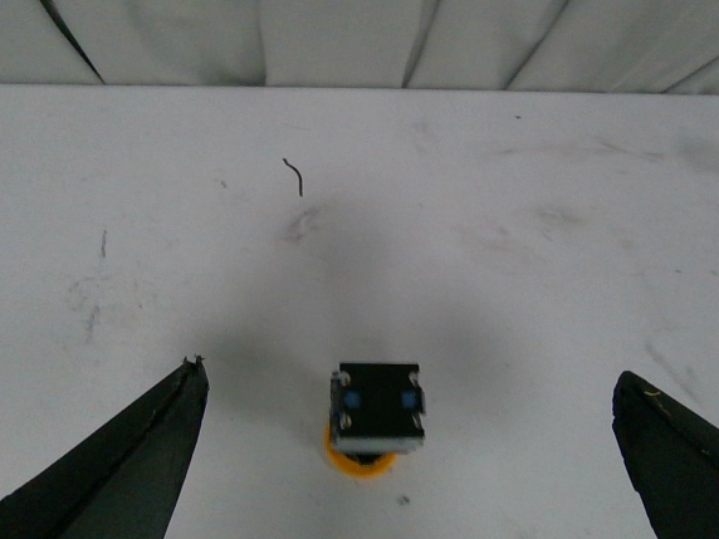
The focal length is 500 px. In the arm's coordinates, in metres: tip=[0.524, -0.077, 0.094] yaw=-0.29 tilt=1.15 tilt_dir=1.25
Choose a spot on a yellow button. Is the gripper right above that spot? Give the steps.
Yellow button: pixel (378, 415)
Going straight down, the gripper lands at: (340, 512)
Gap right in the image ≈ 0.008 m
Gap up in the image ≈ 0.021 m
Image right, in the arm's axes = (cos(yaw), sin(yaw)) = (cos(-0.29), sin(-0.29)) = (0.958, -0.286)
Image up, in the arm's axes = (-sin(yaw), cos(yaw)) = (0.286, 0.958)
Move = gap right × image right + gap up × image up = 0.008 × (0.958, -0.286) + 0.021 × (0.286, 0.958) = (0.014, 0.018) m
Goal = tip + move = (0.524, -0.077) + (0.014, 0.018) = (0.538, -0.059) m
Distance to move = √(0.014² + 0.018²) = 0.023 m
Lined up (within 0.02 m)? 0.023 ≥ 0.02, so no
